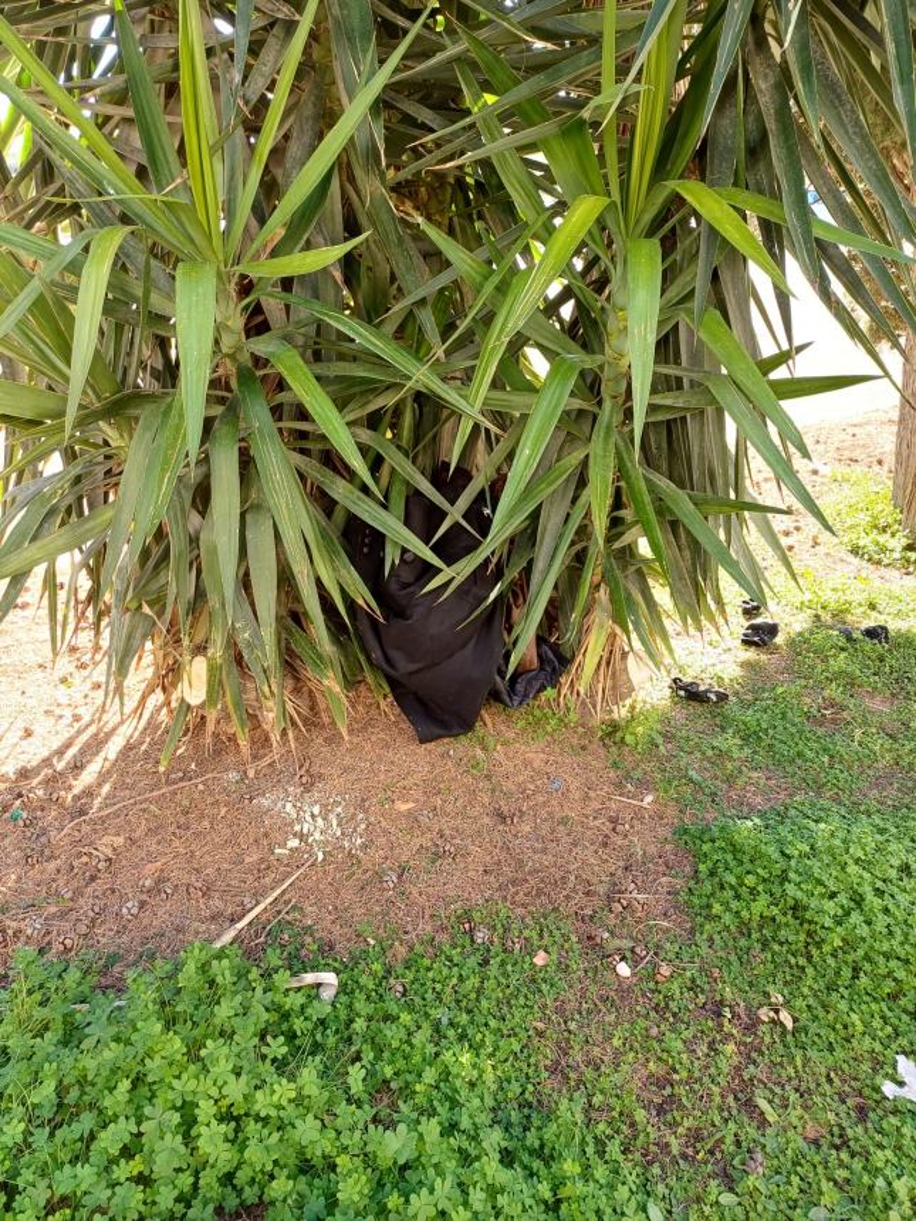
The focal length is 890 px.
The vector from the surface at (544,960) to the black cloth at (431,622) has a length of 0.84 metres.
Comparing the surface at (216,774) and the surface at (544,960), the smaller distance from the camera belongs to the surface at (544,960).
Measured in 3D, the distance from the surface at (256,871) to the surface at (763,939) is 1.23 metres.
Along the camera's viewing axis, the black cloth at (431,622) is 2.22 metres out.
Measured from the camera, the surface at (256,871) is 2.20 metres away.
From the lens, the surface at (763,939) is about 2.07 metres away.
